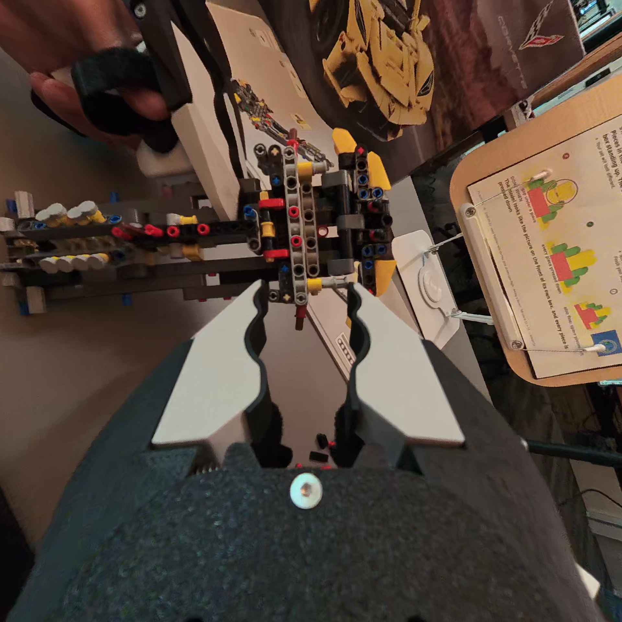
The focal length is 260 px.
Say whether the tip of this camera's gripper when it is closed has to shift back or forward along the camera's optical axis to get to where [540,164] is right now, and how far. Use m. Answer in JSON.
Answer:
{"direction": "forward", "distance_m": 0.170}

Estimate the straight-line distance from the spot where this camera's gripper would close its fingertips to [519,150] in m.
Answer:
0.368

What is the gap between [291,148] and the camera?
14.2cm

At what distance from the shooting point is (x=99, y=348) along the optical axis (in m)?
0.188

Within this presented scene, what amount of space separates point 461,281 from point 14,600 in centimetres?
228.8

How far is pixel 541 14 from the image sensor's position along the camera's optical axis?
0.245 metres

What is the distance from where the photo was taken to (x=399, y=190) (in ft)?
1.725

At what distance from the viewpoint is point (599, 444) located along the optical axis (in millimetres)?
3101

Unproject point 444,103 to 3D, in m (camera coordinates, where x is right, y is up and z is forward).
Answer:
(0.161, 0.250, 0.314)

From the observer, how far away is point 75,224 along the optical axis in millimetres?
139

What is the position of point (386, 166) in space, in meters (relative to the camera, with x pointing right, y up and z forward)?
(0.112, 0.215, 0.387)

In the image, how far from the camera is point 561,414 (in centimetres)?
333.2

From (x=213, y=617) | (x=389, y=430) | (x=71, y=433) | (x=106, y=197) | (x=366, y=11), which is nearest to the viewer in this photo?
(x=213, y=617)

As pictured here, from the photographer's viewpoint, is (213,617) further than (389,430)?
No

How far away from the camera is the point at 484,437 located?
0.205 ft

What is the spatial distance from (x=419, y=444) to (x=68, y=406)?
218 mm

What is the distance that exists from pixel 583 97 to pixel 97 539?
1.693 ft

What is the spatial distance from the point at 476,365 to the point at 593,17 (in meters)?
4.996

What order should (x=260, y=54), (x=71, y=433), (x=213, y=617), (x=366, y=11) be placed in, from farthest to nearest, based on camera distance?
(x=260, y=54), (x=366, y=11), (x=71, y=433), (x=213, y=617)

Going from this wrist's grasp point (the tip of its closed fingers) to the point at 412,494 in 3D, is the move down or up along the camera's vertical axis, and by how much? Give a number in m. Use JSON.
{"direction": "down", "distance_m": 0.050}

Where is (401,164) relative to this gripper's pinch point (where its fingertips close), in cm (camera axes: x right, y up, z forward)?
(13.1, 19.5, 22.2)

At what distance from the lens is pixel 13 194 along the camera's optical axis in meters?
0.176

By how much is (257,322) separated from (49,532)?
70 mm

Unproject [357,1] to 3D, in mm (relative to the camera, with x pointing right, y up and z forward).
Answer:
(56, 368, 311)

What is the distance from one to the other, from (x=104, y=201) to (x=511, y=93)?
16.25 inches

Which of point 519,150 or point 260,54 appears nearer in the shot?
point 519,150

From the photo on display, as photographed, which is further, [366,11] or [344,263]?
[366,11]
